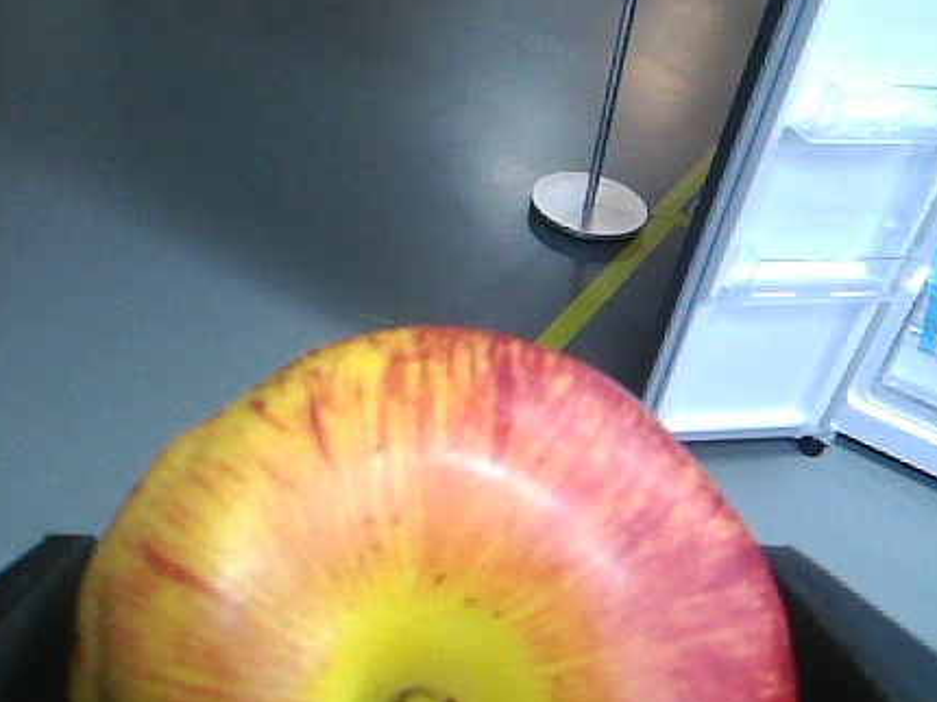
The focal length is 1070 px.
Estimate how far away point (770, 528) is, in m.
1.756
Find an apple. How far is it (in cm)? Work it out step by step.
Location: (430, 602)
Endpoints: (77, 618), (785, 618)
Span in pixels = 785 - 77 = 708 px
Physical span ≈ 6.6 cm
Depth = focal length × physical span / span in pixels = 1070 × 6.6 / 708 = 10.0 cm
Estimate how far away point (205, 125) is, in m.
2.574
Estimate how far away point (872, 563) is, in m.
1.733
